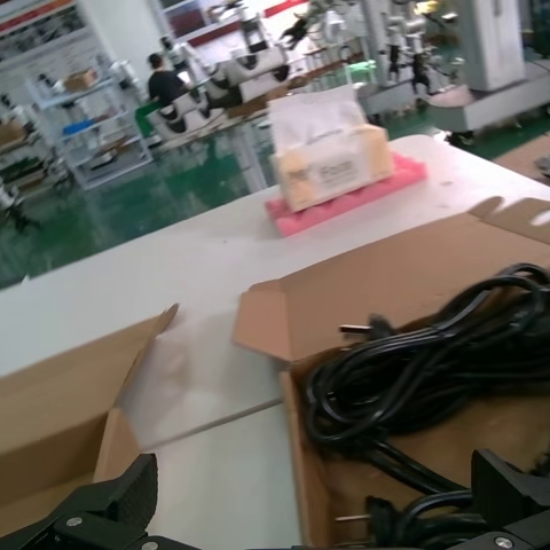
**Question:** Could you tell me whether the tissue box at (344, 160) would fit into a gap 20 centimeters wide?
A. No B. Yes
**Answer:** B

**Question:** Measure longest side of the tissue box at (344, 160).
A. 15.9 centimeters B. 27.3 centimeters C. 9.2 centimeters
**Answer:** A

